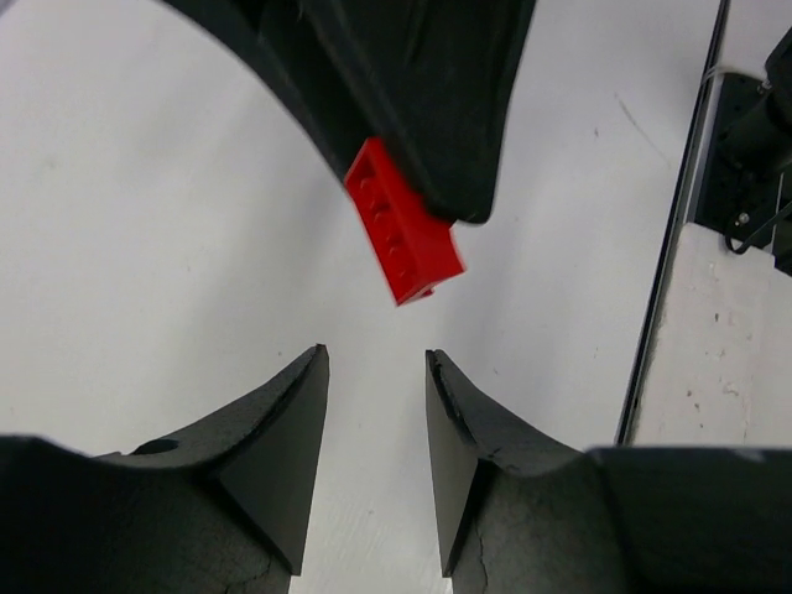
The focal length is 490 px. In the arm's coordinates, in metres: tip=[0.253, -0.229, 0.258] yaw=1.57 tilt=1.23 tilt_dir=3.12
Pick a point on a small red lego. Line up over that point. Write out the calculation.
Small red lego: at (411, 240)
Where the gripper would land: (375, 357)
Gap right in the image ≈ 0.007 m
Gap up in the image ≈ 0.009 m
Image right, in the arm's axes = (cos(yaw), sin(yaw)) = (cos(1.57), sin(1.57)) = (0.001, 1.000)
Image up, in the arm's axes = (-sin(yaw), cos(yaw)) = (-1.000, 0.001)
Move = gap right * image right + gap up * image up = 0.007 * (0.001, 1.000) + 0.009 * (-1.000, 0.001) = (-0.009, 0.007) m
Goal = tip + move = (0.253, -0.229) + (-0.009, 0.007) = (0.244, -0.222) m
Distance to move = sqrt((-0.009)^2 + 0.007^2) = 0.011 m
Lined up before moving (within 0.02 m)? 0.011 < 0.02, so yes
